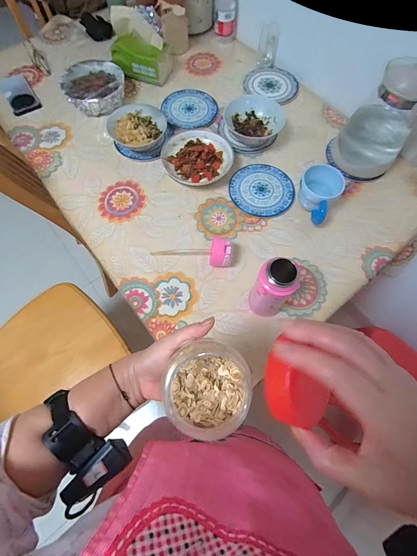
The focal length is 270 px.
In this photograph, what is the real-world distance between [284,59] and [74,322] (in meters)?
1.093

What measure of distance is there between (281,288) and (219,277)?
0.196 meters

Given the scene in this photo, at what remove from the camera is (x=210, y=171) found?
69.6cm

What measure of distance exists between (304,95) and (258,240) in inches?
21.60

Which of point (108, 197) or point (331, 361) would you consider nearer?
point (331, 361)

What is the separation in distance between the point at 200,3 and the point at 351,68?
53.9cm

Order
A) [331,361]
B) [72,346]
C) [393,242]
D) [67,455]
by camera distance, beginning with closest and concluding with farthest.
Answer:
[331,361], [67,455], [393,242], [72,346]

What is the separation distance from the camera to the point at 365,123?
2.095ft

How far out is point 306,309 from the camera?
583 mm

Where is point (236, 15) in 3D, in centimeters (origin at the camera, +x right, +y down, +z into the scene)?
(9.3, -87.3, 90.2)

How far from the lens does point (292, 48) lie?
2.737ft

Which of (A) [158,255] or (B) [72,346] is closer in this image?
(A) [158,255]

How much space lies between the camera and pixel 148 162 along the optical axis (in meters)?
0.732

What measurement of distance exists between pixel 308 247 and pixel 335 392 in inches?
20.93

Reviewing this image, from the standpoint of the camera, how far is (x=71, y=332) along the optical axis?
90.1 cm

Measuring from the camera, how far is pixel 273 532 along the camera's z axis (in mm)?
194

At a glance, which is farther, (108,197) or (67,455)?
(108,197)

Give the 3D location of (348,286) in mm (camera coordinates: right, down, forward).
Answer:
(313, 19, 603)

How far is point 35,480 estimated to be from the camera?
10.34 inches

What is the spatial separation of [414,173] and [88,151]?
2.927 feet

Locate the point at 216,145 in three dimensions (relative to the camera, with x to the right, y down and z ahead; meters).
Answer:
(0.021, -0.354, 0.722)

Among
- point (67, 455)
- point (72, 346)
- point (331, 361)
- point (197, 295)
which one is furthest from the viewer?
point (72, 346)

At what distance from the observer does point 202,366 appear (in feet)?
0.930
